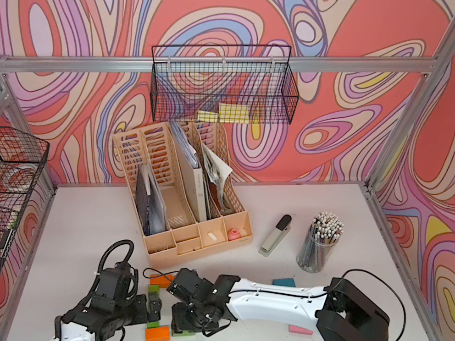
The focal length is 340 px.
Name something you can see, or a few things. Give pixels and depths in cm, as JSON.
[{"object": "beige plastic file organizer", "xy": [188, 200], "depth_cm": 105.8}, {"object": "yellow sticky notes pad", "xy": [235, 113], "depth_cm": 84.1}]
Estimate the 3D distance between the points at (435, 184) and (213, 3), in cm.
77.1
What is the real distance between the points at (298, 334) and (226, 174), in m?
0.483
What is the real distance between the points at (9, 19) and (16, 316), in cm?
77.0
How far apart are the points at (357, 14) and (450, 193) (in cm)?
52.1
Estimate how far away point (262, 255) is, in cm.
103.6
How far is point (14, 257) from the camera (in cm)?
103.0
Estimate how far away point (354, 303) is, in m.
0.504
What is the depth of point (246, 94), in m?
1.020
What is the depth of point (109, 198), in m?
1.242
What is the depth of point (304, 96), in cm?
102.5
